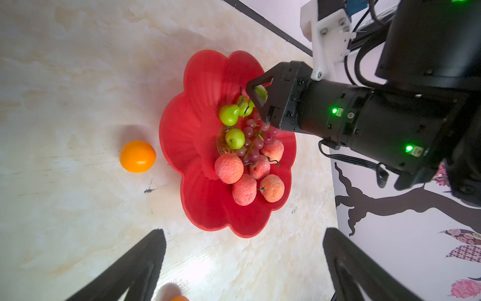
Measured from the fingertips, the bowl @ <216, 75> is 21 centimetres away.
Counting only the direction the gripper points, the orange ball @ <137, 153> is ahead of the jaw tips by 9 centimetres.
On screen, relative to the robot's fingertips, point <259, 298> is lower.
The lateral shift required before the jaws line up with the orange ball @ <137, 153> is 11 centimetres to the left.
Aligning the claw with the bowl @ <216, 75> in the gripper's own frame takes 3 centimetres to the left and 6 centimetres up.
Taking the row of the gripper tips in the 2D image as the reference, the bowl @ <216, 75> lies above it.
